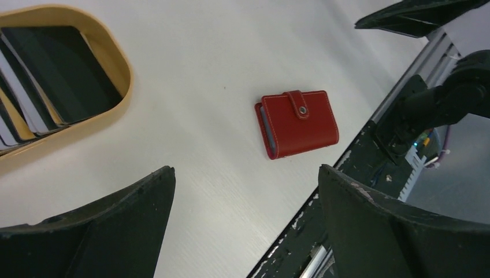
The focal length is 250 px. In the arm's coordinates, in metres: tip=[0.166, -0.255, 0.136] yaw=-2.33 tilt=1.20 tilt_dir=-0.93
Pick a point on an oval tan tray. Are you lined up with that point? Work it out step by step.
Oval tan tray: at (45, 14)
Spot straight below the gripper: (198, 189)
Error right in the image ≈ -0.143 m
Error up in the image ≈ 0.132 m
Image right, in the arm's axes = (cos(yaw), sin(yaw)) = (cos(-2.33), sin(-2.33)) = (-0.688, -0.725)
Image up, in the arm's axes = (-sin(yaw), cos(yaw)) = (0.725, -0.688)
Move = error right · image right + error up · image up = -0.143 · (-0.688, -0.725) + 0.132 · (0.725, -0.688) = (0.194, 0.013) m
Target = tip + move = (0.166, -0.255) + (0.194, 0.013) = (0.360, -0.242) m
Distance to move = √(0.194² + 0.013²) = 0.194 m
Lined up (within 0.02 m)? 0.194 ≥ 0.02, so no
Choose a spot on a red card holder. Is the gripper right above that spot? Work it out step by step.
Red card holder: at (294, 115)
Spot straight below the gripper: (198, 189)
Error right in the image ≈ 0.112 m
Error up in the image ≈ 0.091 m
Image right, in the arm's axes = (cos(yaw), sin(yaw)) = (cos(-2.33), sin(-2.33)) = (-0.688, -0.725)
Image up, in the arm's axes = (-sin(yaw), cos(yaw)) = (0.725, -0.688)
Move = error right · image right + error up · image up = 0.112 · (-0.688, -0.725) + 0.091 · (0.725, -0.688) = (-0.011, -0.144) m
Target = tip + move = (0.166, -0.255) + (-0.011, -0.144) = (0.155, -0.399) m
Distance to move = √((-0.011)² + (-0.144)²) = 0.144 m
Lined up (within 0.02 m)? 0.144 ≥ 0.02, so no
